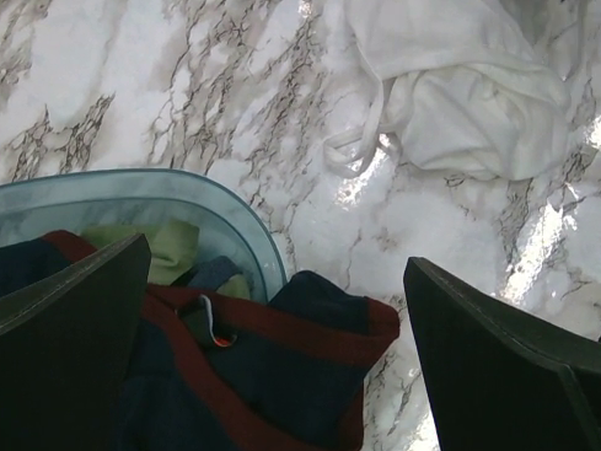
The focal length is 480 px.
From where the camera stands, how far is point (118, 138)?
361 mm

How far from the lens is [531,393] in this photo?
0.071m

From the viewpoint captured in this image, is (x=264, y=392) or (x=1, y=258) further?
(x=1, y=258)

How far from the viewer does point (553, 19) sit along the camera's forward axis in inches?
13.10

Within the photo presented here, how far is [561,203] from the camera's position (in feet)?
1.031

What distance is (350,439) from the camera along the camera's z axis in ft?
0.794

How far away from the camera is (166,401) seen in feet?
0.849

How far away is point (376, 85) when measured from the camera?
0.313 meters

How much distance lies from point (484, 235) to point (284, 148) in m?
0.148

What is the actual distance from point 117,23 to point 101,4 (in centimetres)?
2.5

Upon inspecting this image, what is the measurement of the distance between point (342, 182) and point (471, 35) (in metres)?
0.122

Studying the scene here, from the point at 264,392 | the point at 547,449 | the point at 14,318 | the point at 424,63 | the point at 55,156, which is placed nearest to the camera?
the point at 547,449

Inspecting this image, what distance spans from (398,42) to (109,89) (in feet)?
0.730

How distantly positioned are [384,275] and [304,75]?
15.5cm

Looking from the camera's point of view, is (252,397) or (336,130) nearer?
(252,397)

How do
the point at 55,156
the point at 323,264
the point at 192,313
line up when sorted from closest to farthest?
the point at 192,313 → the point at 323,264 → the point at 55,156

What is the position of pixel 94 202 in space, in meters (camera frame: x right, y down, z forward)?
(-0.120, -0.014, 0.275)

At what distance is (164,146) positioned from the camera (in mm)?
355

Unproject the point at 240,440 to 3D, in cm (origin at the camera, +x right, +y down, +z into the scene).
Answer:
(-2.8, 10.1, 22.8)

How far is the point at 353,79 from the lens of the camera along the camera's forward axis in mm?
344

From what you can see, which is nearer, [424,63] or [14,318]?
[14,318]

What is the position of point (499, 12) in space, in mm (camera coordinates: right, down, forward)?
(114, -122, 272)

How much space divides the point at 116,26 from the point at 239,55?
108 millimetres
